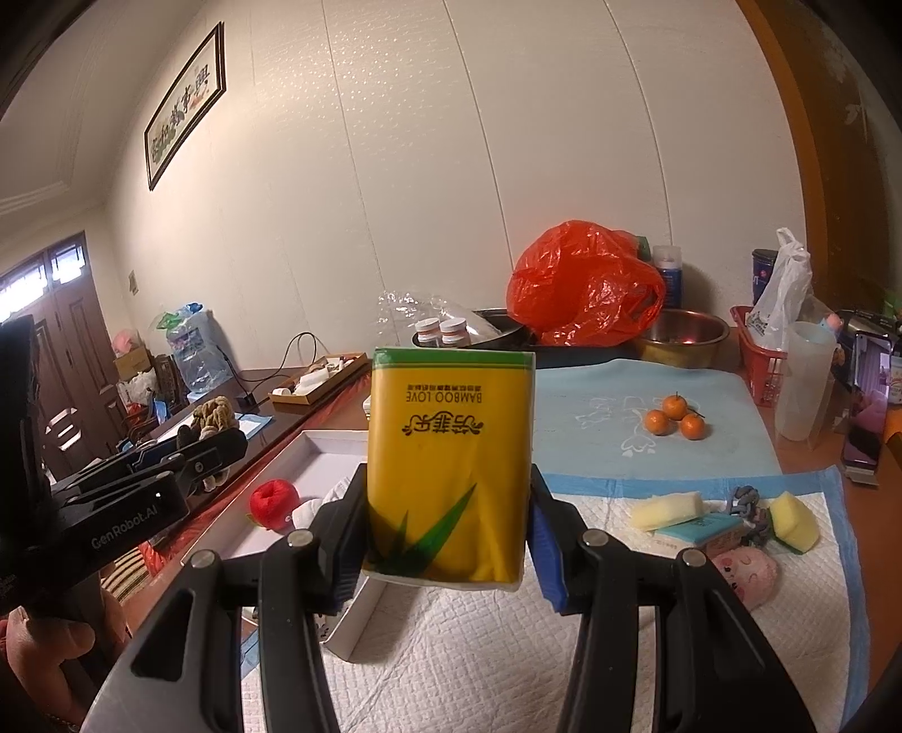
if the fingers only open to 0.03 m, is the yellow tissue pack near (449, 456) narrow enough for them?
no
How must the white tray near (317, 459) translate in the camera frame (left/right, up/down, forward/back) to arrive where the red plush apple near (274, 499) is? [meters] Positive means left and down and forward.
0.004, 0.020, -0.150
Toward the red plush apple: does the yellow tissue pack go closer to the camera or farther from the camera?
farther
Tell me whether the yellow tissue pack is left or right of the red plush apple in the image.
right
